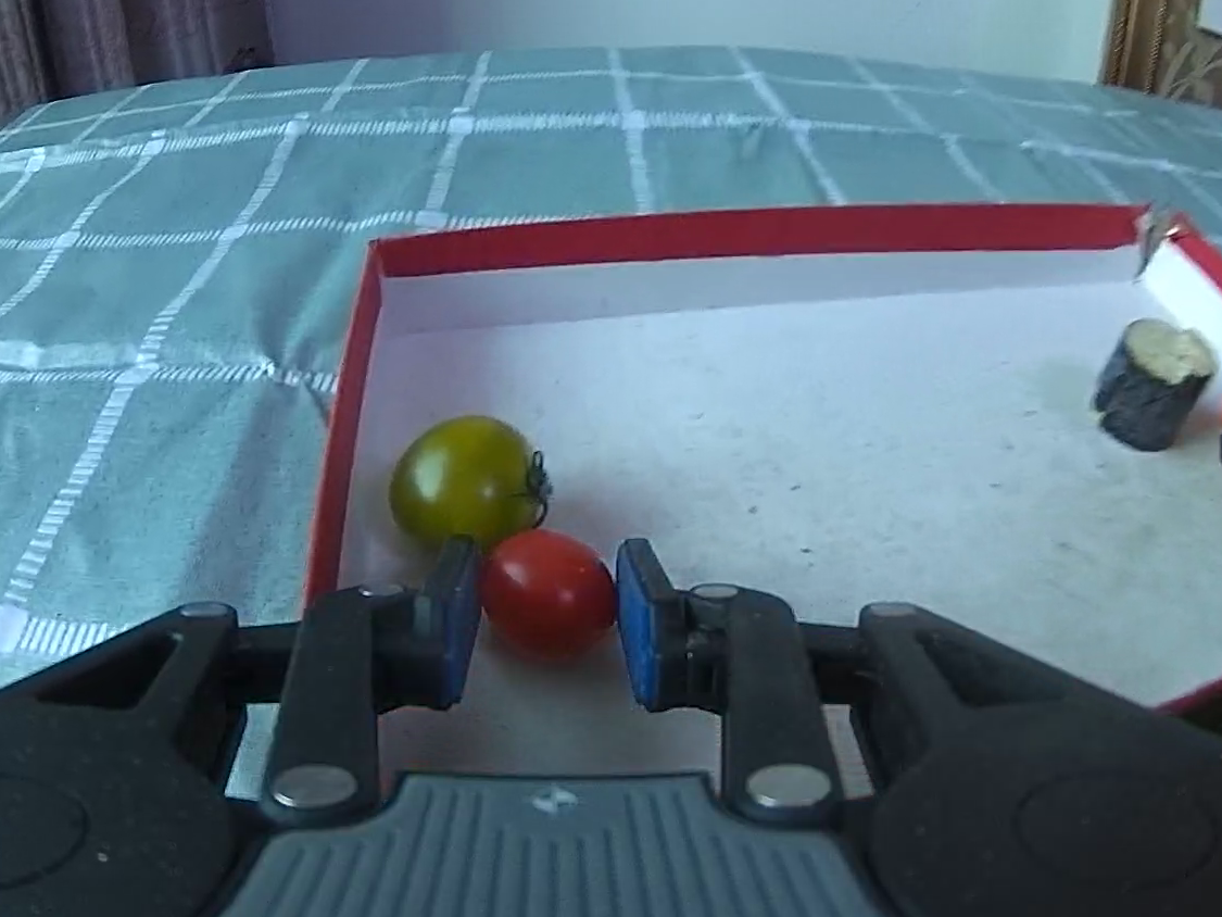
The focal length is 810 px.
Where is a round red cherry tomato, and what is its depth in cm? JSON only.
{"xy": [549, 593], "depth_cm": 13.9}
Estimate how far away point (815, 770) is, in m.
0.062
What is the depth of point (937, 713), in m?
0.068
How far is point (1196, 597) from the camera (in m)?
0.160
